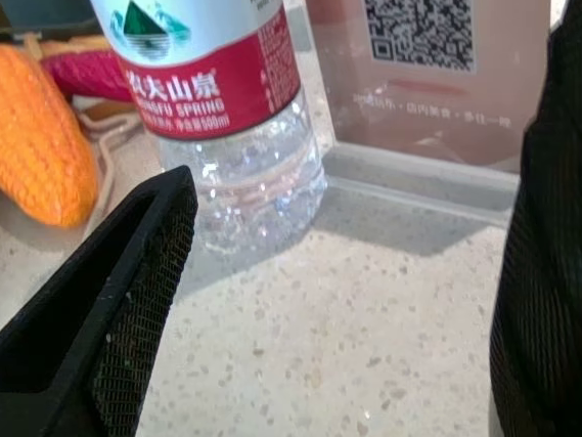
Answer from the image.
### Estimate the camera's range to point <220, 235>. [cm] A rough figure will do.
That's 28 centimeters.

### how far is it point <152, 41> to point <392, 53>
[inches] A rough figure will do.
Straight line: 4 inches.

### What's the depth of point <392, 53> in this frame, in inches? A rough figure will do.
Somewhere near 10 inches.

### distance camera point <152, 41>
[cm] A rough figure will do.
Looks like 22 centimeters.

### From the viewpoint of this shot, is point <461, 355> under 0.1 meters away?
No.

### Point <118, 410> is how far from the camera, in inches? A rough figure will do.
The camera is 4 inches from point <118, 410>.

